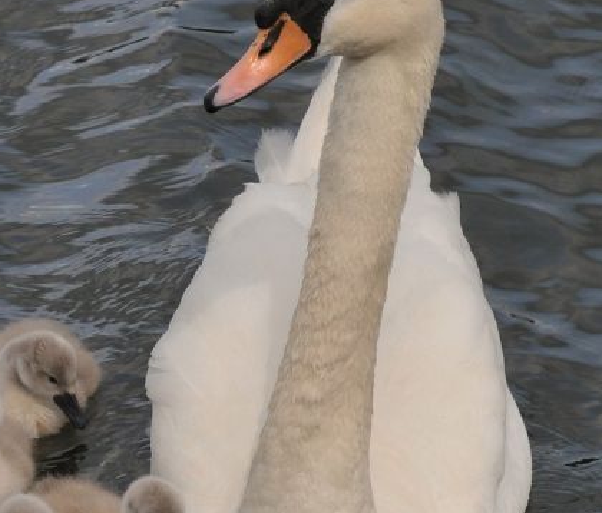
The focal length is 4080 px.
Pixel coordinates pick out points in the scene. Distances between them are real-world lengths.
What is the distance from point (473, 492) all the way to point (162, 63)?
775 cm

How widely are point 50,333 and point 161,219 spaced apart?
2906 mm

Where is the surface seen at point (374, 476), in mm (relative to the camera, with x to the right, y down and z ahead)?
(283, 843, 15641)

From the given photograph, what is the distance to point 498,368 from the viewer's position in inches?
643

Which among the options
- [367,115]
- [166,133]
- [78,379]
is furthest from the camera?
[166,133]

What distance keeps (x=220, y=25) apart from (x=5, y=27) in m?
1.25

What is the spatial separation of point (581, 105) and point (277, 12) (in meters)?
9.76

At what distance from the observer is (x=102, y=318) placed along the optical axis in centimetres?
1905

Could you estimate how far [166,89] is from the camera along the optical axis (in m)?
22.4

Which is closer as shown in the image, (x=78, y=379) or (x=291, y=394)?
(x=291, y=394)

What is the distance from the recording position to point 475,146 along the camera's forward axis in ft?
71.6

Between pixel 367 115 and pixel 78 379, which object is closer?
pixel 367 115

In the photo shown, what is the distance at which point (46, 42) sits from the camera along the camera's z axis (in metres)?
23.2

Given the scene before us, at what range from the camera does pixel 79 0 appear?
24.0 meters

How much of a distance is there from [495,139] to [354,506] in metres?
7.53

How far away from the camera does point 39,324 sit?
1834 centimetres

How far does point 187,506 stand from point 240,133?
21.4 feet

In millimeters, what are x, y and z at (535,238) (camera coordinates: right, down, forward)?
(1168, -89, 20377)

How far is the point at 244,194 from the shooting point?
17938 millimetres

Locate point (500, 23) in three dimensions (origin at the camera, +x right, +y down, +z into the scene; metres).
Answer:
(1.17, -1.36, 23.96)

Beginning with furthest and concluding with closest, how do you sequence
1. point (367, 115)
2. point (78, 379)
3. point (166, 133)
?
point (166, 133) > point (78, 379) > point (367, 115)

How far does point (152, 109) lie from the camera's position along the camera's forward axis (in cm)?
2207

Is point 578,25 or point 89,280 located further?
point 578,25
